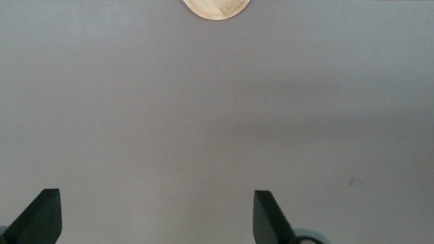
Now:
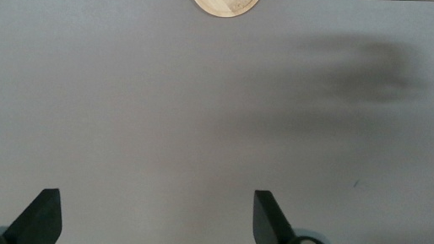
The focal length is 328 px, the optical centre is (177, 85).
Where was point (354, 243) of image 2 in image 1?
[350, 241]
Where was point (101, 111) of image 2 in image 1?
[98, 115]
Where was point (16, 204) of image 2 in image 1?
[15, 209]
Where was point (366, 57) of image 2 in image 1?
[356, 56]
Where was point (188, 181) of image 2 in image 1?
[185, 183]
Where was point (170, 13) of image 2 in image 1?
[163, 17]
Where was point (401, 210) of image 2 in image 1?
[397, 207]
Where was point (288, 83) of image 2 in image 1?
[280, 83]
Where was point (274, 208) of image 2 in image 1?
on the gripper
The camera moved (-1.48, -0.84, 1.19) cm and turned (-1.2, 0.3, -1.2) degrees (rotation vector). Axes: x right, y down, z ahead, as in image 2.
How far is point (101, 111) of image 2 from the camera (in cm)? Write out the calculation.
In image 1: (98, 115)
Lens distortion: small
With the camera's turn undone = (98, 115) rotated by (1.2, -0.3, 1.2) degrees = (96, 106)
Disparity in x = 96 - 101 = -5 px, too small to triangulate
Depth: about 64.0 cm
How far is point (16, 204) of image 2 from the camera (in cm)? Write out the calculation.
In image 1: (15, 209)
Lens distortion: small
With the camera's turn undone = (15, 209) rotated by (1.2, -0.3, 1.2) degrees = (12, 198)
Disparity in y = 198 - 204 = -6 px, too small to triangulate
Depth: about 67.5 cm
